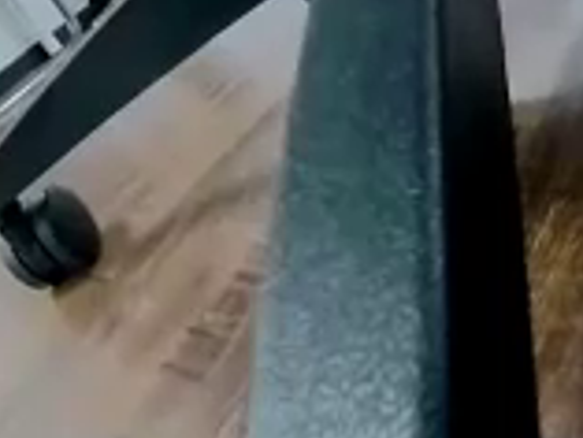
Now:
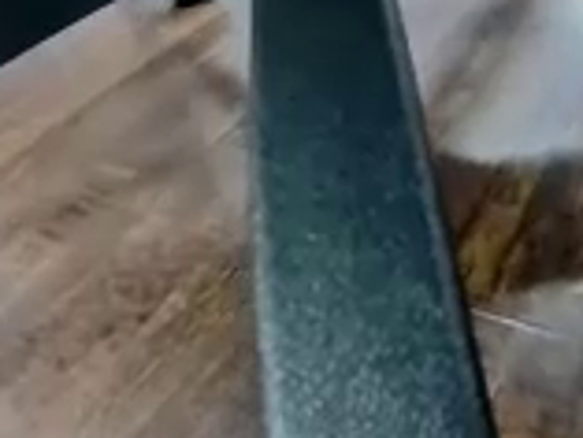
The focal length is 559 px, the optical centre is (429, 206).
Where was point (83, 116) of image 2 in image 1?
[232, 162]
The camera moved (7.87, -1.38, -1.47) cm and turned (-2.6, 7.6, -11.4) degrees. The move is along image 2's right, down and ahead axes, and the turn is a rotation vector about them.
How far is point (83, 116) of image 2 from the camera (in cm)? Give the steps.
Match in image 1: (232, 162)
Lens distortion: too large to triangulate
Depth ≈ 37.9 cm
